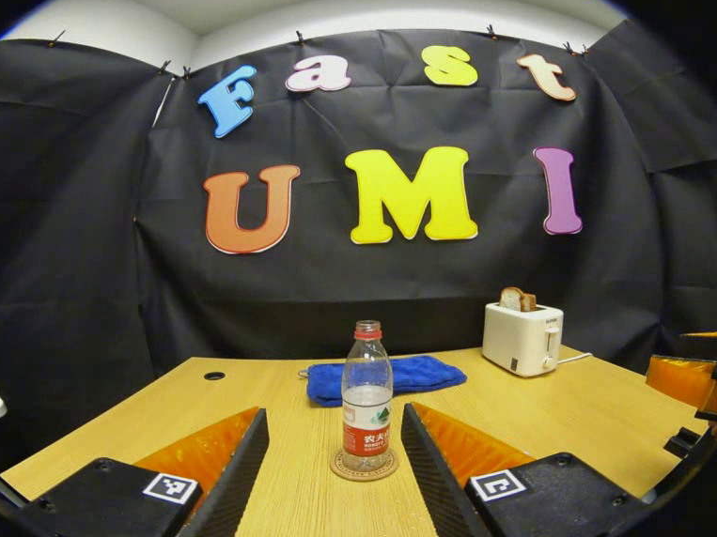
The actual distance between the spot at pixel (152, 178) and the spot at pixel (216, 175) is close to 246 mm.
From the spot at pixel (319, 131) to the spot at pixel (593, 311) it is 1007 mm.
The spot at pixel (452, 287) and the spot at pixel (542, 229) are 337 mm apart.
In camera coordinates, the spot at pixel (319, 131) has a depth of 783 mm.
